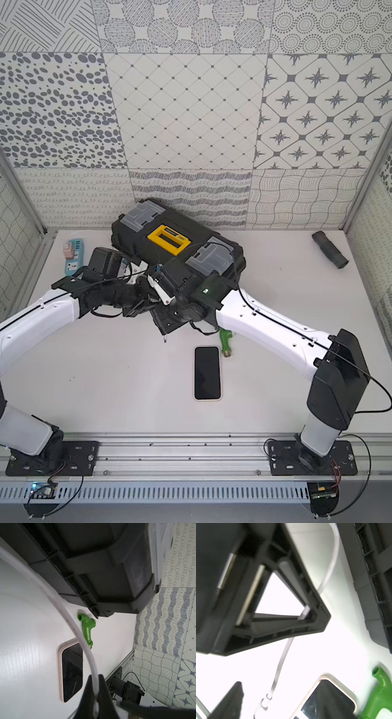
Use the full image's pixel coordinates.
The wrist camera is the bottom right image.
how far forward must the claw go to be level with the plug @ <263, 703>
104 mm
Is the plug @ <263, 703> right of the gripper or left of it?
left
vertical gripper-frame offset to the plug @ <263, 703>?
188 mm down
